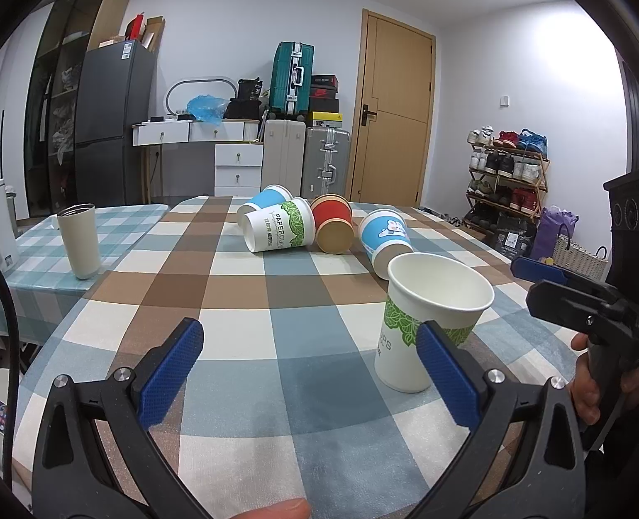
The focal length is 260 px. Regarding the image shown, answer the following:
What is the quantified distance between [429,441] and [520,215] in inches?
72.14

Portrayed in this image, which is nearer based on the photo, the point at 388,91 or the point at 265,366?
the point at 265,366

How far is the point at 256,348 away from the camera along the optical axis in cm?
18.7

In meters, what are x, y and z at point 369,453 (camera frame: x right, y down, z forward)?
(0.030, 0.114, 0.116)

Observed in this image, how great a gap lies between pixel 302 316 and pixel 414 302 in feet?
0.419

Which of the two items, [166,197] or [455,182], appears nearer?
[166,197]

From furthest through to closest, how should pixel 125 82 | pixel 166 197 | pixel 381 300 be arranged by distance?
pixel 166 197 > pixel 125 82 > pixel 381 300

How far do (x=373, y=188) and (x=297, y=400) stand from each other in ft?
8.668

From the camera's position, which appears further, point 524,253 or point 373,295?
point 524,253

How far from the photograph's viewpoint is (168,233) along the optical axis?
0.365 meters

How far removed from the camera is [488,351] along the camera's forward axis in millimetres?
198

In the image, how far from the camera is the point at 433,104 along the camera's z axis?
2.305m

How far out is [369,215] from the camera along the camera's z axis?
1.158 feet

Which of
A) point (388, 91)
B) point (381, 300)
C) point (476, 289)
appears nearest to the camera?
point (476, 289)

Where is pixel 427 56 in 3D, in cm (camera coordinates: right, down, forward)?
(127.5, -229.6, 203.4)

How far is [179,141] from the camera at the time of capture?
143.9 centimetres

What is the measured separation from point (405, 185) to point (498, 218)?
4.439ft

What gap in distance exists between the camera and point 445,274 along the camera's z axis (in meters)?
0.174

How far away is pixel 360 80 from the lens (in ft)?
6.717

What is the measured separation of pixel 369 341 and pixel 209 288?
0.168 meters

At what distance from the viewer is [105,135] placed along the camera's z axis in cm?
118.8

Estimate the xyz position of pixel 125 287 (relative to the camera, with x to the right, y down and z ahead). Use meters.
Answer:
(-0.211, 0.034, 0.218)

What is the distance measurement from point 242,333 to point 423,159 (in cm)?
295.4
